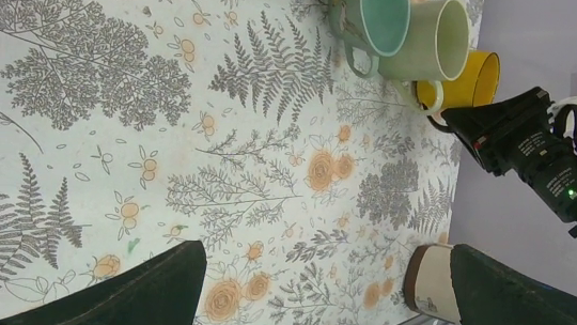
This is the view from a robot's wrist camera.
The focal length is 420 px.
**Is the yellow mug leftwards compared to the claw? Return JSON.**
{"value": false}

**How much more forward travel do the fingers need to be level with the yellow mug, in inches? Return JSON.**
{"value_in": 14.2}

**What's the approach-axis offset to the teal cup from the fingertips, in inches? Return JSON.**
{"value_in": 14.2}

